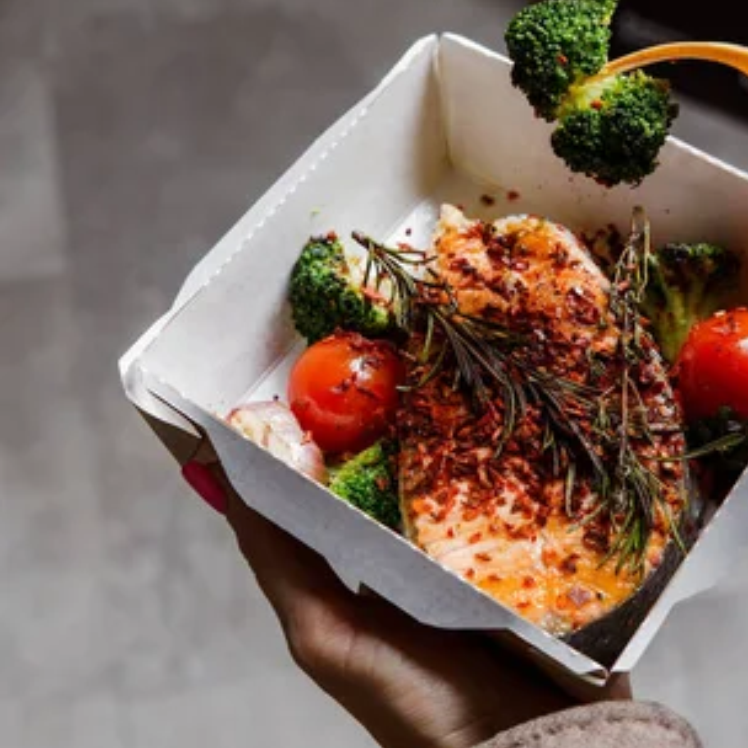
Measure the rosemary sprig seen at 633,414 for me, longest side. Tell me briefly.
Around 100 mm, longest side.
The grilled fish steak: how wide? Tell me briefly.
Around 78 mm across.
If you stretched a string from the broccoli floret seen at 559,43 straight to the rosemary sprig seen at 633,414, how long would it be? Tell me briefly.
Best guess: 108 mm.
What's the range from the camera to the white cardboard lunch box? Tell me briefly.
Maybe 780 mm.
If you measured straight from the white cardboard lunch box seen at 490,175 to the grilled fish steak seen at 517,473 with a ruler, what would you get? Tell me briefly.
Close to 115 mm.
